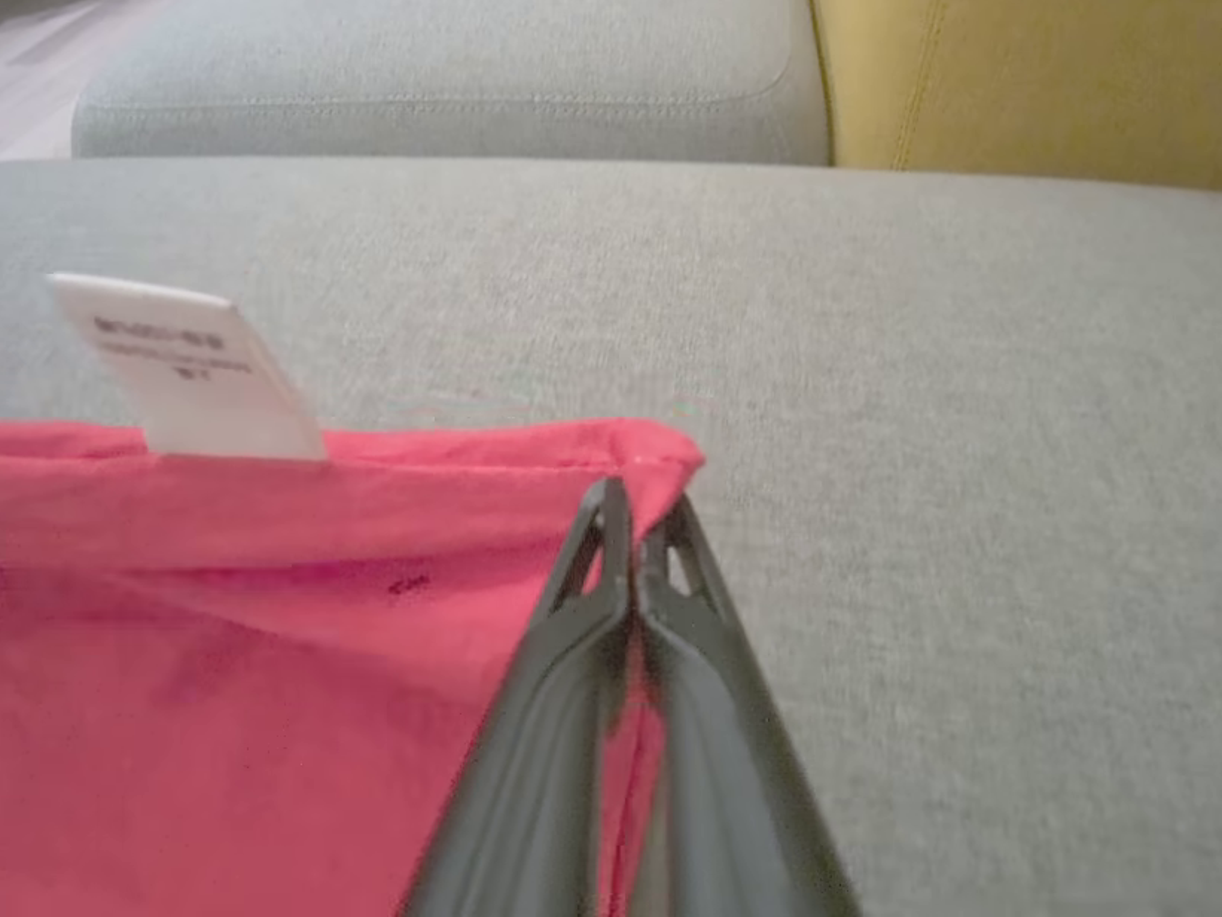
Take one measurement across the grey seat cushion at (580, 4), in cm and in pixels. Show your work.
Real span ≈ 49.9 cm
Edge pixels: (177, 4), (807, 4)
Span in the image = 807 - 177 = 630 px
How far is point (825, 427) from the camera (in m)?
0.211
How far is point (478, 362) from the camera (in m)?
0.232
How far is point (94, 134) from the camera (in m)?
0.522
